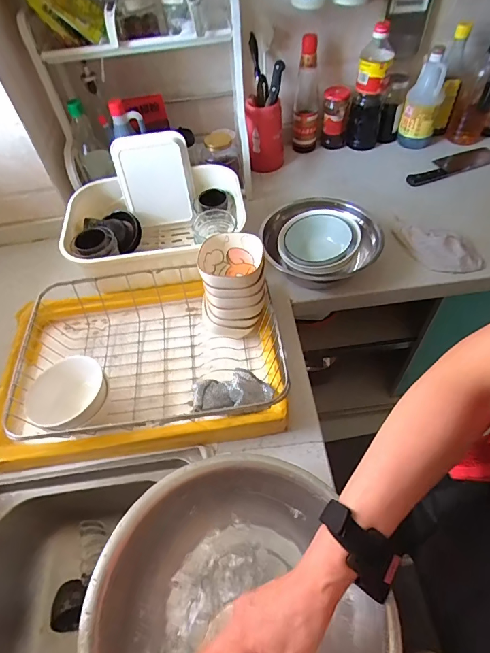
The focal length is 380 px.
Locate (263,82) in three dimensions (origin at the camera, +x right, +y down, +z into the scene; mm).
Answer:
(44, -574, 904)

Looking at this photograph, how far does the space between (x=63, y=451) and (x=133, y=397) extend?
122 mm

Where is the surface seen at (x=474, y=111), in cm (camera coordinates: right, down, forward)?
(59.5, -55.8, 99.6)

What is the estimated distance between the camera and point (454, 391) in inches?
11.86

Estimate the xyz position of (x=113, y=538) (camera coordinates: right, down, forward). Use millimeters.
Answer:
(-146, 236, 428)

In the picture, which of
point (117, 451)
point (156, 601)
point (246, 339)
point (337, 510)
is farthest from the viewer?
point (246, 339)

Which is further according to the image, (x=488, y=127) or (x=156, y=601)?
(x=488, y=127)

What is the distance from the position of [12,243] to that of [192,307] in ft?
1.69

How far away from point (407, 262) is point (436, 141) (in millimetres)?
479

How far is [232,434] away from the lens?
58.1cm

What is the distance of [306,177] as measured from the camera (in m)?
1.03

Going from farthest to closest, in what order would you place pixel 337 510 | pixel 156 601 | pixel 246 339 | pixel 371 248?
pixel 371 248, pixel 246 339, pixel 156 601, pixel 337 510

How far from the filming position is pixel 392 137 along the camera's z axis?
1.04 meters

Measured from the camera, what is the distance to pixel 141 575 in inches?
16.81

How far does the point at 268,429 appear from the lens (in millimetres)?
572

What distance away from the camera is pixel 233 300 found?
57.8cm

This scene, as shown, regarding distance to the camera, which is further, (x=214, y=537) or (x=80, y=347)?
(x=80, y=347)

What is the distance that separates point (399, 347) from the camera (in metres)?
1.09

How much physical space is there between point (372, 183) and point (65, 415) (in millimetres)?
886

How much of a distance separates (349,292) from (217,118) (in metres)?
0.63

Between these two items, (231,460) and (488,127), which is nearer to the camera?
(231,460)

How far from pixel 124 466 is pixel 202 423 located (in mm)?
140

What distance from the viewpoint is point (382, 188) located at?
0.98 metres
